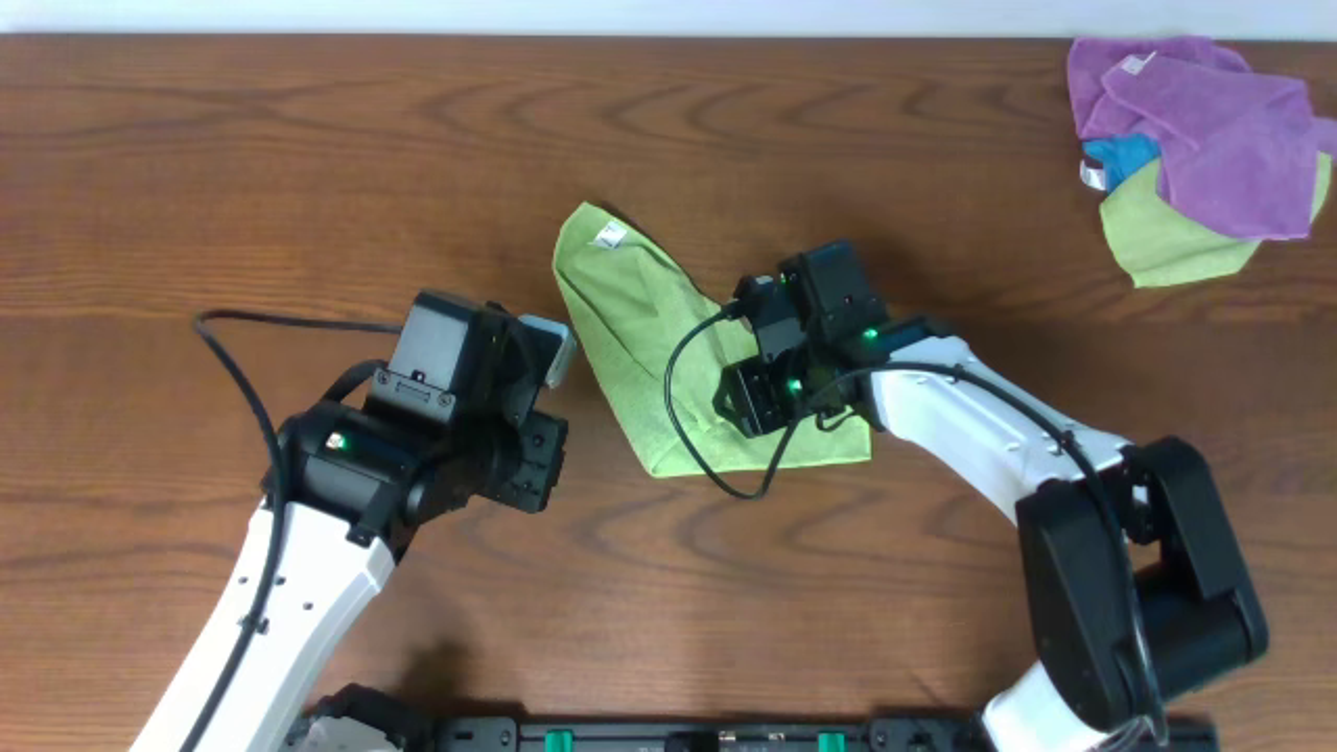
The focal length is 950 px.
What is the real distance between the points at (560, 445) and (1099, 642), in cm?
34.7
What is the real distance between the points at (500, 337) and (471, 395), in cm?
3.9
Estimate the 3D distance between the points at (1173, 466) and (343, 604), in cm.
40.8
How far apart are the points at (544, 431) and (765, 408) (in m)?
0.226
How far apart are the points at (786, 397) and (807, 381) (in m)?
0.037
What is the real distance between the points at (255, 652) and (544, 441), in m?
0.249
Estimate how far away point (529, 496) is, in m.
0.647
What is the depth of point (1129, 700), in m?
0.451
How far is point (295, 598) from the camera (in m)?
0.448
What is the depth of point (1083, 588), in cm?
44.9
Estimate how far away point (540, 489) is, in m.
0.645
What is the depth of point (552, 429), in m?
0.643
